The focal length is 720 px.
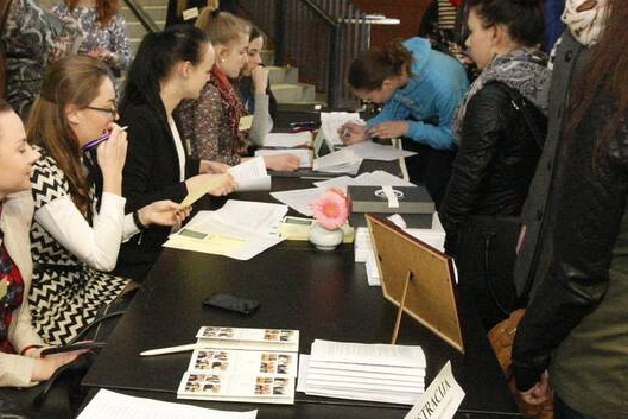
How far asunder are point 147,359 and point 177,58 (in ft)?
5.69

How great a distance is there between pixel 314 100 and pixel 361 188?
4.78 metres

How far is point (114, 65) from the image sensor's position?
435cm

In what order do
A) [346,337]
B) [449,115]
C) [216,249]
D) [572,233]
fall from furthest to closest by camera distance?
[449,115] > [216,249] > [346,337] > [572,233]

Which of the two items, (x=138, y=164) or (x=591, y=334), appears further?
(x=138, y=164)

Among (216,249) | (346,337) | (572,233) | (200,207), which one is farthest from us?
(200,207)

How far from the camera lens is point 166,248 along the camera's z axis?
2108 mm

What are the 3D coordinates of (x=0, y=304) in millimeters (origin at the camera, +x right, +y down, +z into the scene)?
(-878, 265, 1936)

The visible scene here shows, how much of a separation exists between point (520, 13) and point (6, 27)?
2700 millimetres

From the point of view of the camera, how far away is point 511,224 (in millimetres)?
2225

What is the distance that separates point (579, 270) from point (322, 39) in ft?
19.7

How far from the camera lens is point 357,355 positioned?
4.61ft

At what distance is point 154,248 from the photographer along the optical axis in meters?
2.76

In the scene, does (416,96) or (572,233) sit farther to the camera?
(416,96)

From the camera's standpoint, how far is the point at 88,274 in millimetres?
2397

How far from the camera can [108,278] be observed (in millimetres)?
2477

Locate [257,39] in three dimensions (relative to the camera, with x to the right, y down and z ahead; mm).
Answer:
(-328, -946, 4074)

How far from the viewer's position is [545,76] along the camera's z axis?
2.40 metres

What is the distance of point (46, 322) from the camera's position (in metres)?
2.21

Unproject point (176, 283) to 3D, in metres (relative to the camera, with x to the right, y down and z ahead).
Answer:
(-0.36, 0.19, 1.85)

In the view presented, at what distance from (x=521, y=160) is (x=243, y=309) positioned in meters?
1.18

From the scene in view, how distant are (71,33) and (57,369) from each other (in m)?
2.87
